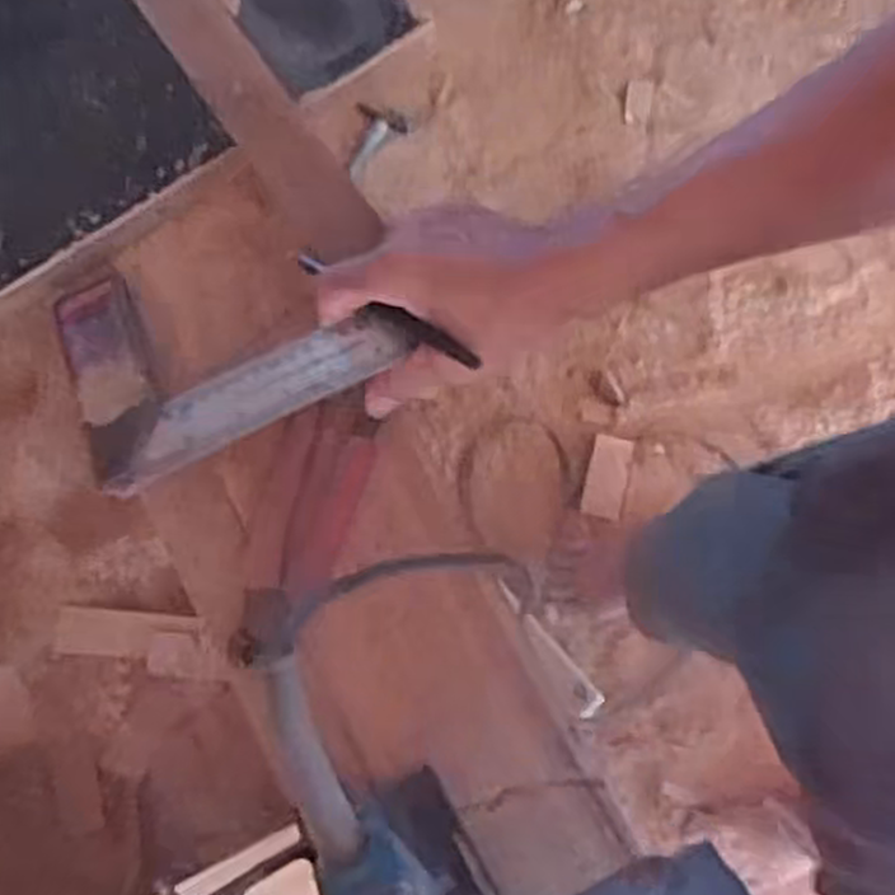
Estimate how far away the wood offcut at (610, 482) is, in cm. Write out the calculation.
Endpoints: (616, 436), (598, 519)
True size ≈ 11.1 cm
Size in pixels = √((616 − 598)² + (519 − 436)²) = 85 px
Focal length ≈ 1010 px
Depth = focal length × true size ÷ size in pixels = 1010 × 11.1 ÷ 85 = 131.9 cm
